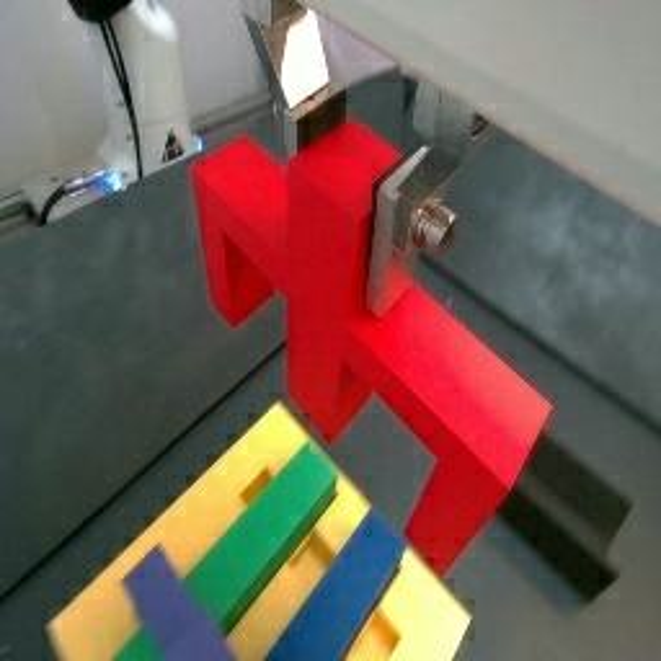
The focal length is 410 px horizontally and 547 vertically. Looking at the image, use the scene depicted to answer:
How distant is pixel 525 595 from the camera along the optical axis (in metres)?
0.39

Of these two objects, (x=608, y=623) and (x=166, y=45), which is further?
(x=166, y=45)

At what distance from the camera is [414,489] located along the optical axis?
0.44 m

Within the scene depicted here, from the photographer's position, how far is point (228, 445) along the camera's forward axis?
0.46 meters

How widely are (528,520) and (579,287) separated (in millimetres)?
291

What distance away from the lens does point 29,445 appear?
1.200 ft

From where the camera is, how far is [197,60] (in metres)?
0.95

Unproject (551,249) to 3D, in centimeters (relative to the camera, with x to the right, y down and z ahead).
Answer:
(33.3, -9.2, 58.5)

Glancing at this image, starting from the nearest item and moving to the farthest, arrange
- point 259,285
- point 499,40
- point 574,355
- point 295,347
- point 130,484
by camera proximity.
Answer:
1. point 499,40
2. point 295,347
3. point 259,285
4. point 130,484
5. point 574,355

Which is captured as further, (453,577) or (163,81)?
(163,81)

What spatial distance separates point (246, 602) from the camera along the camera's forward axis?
30.7cm

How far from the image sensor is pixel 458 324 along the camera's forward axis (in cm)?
14.0

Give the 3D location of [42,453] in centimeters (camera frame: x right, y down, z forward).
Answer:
(-26.0, 8.3, 37.1)

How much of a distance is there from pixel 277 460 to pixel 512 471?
0.976 feet

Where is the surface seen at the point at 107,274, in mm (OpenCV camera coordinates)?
(-222, -45, 414)

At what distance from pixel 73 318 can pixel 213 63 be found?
2.477 ft

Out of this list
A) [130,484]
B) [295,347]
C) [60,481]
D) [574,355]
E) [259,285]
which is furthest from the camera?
[574,355]

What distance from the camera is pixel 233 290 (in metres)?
0.20

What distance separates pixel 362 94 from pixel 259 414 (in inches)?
16.62

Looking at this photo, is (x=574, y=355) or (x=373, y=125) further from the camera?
(x=373, y=125)

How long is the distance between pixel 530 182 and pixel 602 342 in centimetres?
20.3

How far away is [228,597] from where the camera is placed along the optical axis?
0.29 metres

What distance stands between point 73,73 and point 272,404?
679 millimetres
